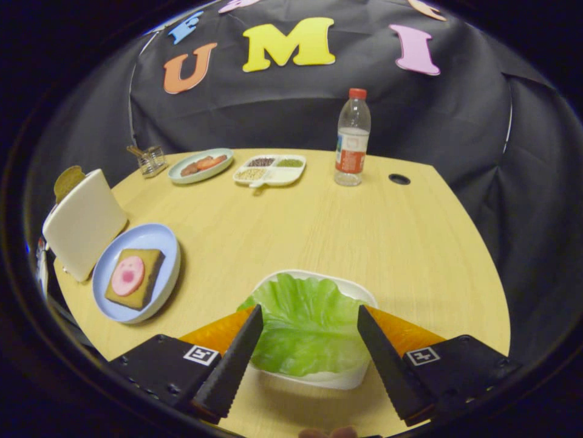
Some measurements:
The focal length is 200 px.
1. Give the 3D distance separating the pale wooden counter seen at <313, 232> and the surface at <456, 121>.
Approx. 731 millimetres.
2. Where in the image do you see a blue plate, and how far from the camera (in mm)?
<167, 244>, 281 millimetres
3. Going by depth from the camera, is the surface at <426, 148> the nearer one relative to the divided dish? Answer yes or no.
No.
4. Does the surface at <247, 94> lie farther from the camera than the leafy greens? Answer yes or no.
Yes.
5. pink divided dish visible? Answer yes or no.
No.
